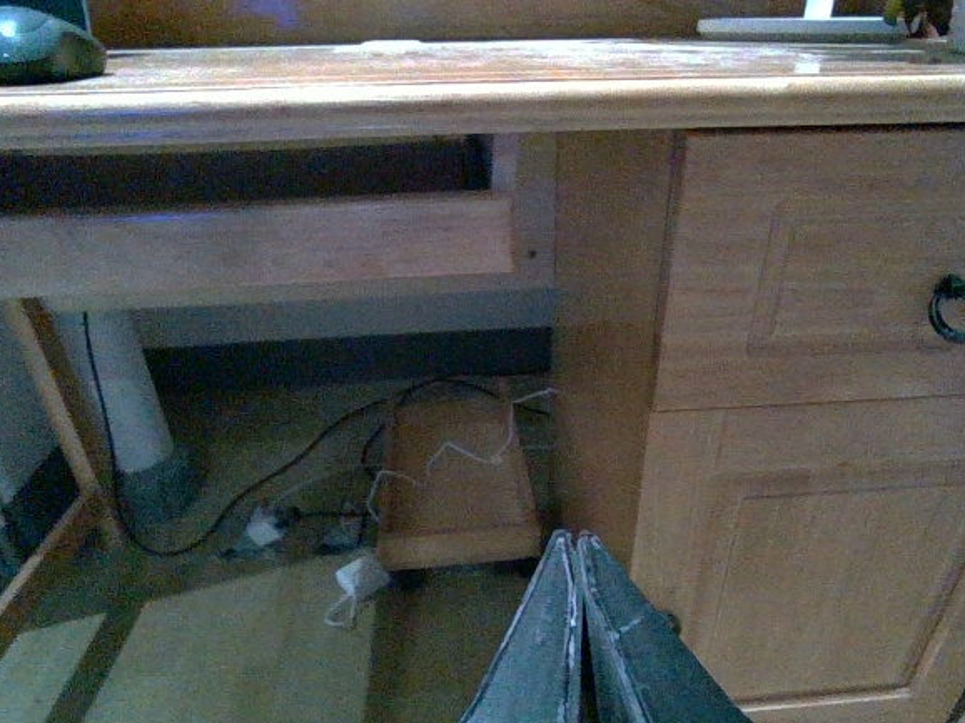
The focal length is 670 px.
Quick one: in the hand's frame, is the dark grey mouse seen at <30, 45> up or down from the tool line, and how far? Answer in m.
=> up 0.06
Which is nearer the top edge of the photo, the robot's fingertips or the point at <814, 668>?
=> the robot's fingertips
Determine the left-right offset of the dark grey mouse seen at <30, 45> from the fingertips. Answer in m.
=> left 0.28
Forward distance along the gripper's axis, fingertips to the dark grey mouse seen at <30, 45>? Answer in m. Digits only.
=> 0.34
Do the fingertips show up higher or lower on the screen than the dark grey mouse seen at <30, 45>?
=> lower
